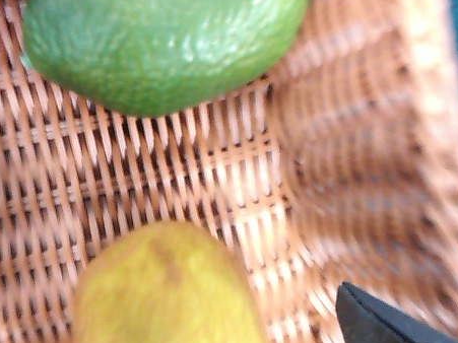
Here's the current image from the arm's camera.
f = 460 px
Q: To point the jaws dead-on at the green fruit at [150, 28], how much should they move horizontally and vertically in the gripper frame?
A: Shift 6 mm left and 67 mm up.
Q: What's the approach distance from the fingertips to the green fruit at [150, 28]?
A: Around 23 mm to go.
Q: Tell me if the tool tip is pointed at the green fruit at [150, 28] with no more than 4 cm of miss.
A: no
